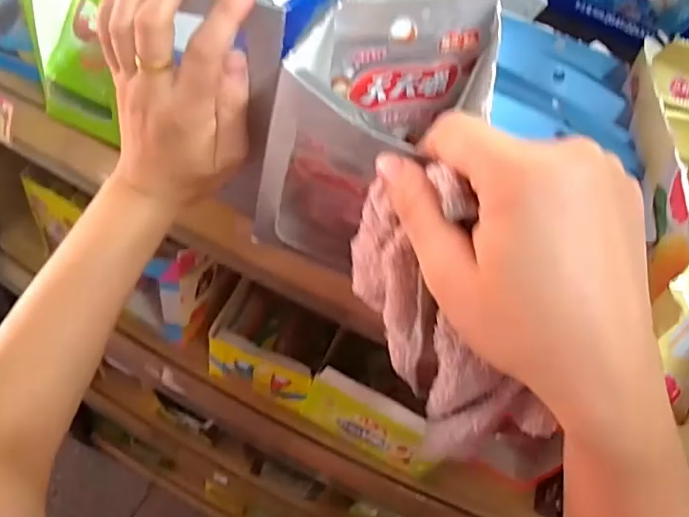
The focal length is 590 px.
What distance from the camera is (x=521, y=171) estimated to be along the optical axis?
17.5 cm

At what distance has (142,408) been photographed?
90.5 centimetres

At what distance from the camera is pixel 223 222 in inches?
15.30

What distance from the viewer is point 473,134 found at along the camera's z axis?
0.189 m

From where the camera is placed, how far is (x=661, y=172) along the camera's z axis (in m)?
0.266

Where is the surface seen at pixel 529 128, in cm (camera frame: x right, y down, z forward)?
(10.1, -6.7, 29.9)

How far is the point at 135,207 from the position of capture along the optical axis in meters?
0.310

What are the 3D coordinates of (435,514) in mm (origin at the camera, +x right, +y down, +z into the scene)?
(116, 305, 643)

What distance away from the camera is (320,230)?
1.048ft

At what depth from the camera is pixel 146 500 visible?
126.0 centimetres

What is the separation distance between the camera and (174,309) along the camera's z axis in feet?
1.887
